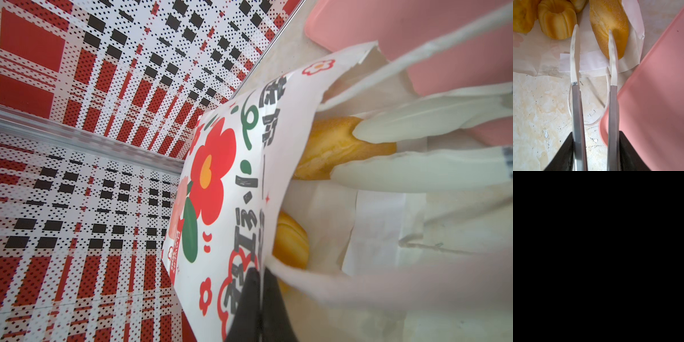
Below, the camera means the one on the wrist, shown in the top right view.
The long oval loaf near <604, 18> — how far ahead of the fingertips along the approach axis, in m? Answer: 0.107
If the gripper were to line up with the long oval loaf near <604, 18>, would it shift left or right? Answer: right
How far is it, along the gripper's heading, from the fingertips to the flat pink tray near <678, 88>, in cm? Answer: 6.3
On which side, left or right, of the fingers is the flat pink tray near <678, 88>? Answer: right
